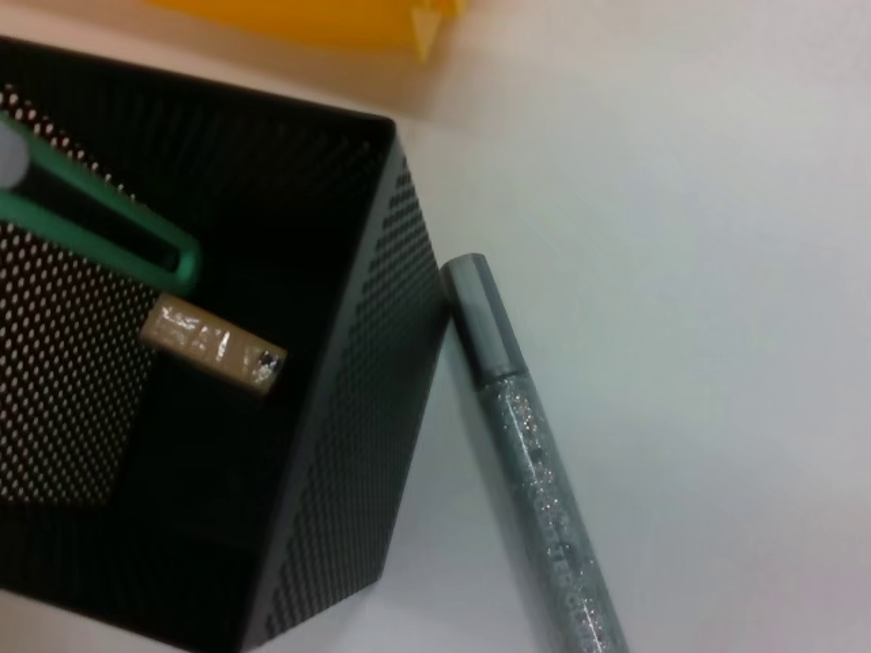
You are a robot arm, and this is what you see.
Is the small tan eraser small enough across to fit a 2.7 centimetres opening?
Yes.

The small tan eraser: how long? Round it. Don't use digits.
Three centimetres.

